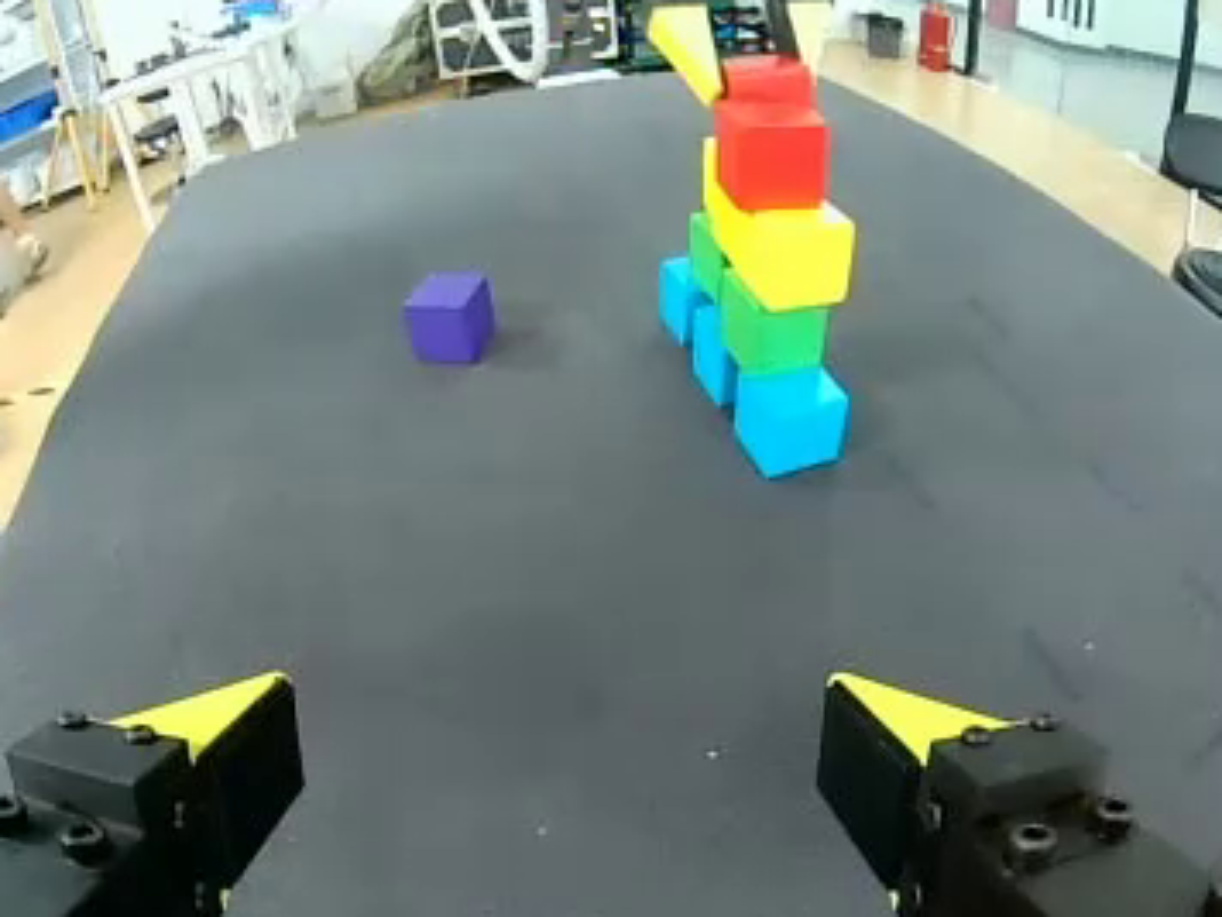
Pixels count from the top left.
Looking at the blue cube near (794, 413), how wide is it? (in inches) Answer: 1.6 inches
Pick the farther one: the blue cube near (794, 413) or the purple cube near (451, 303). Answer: The purple cube
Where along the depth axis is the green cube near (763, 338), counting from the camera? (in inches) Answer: 9.5 inches
